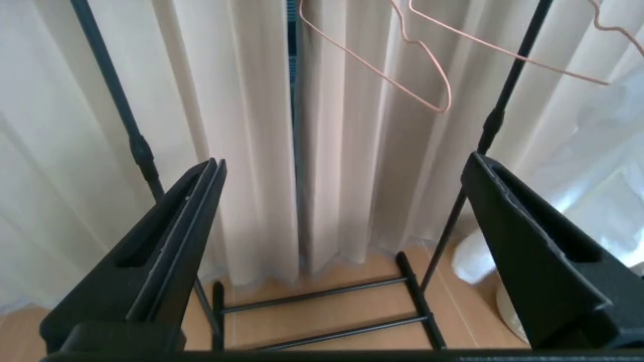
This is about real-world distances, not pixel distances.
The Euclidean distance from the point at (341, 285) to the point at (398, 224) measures 0.33 metres.
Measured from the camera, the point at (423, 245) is 1.46 metres away.
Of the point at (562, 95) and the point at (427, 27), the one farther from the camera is the point at (562, 95).
